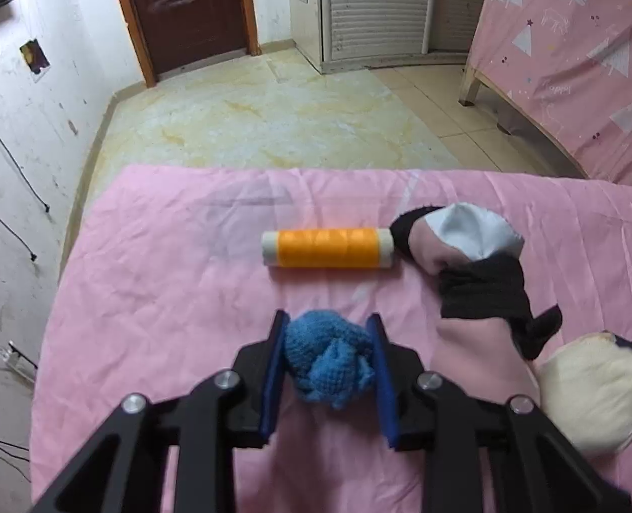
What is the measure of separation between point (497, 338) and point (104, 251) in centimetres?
19.6

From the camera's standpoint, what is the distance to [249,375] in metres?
0.083

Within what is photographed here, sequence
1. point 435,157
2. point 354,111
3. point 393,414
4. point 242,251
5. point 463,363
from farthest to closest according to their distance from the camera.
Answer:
point 354,111 > point 435,157 > point 242,251 > point 463,363 > point 393,414

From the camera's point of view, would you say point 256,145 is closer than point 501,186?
No

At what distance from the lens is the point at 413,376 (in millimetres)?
82

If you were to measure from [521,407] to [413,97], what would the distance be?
6.023 feet

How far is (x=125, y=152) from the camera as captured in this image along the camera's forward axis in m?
1.421

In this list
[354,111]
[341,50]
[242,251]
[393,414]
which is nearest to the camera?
[393,414]

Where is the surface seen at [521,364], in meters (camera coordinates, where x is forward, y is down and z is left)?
(0.082, 0.036, -0.067)

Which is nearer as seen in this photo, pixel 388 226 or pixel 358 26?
pixel 388 226

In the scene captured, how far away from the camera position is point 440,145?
131.2cm

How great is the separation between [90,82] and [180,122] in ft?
2.666

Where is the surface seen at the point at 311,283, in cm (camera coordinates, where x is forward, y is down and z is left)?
(13.7, 1.2, 0.2)

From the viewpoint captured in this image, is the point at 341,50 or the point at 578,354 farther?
the point at 341,50

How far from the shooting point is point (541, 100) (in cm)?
98.4

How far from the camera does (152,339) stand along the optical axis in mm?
124

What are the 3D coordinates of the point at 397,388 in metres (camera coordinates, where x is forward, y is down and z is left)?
(0.077, 0.036, -0.022)

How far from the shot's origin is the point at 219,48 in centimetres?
185.8

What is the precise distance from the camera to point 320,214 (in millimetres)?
156

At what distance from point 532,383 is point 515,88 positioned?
5.208ft

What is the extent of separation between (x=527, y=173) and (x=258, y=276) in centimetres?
156.1

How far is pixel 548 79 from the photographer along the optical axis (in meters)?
0.897

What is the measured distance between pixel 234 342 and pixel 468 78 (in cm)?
184.1
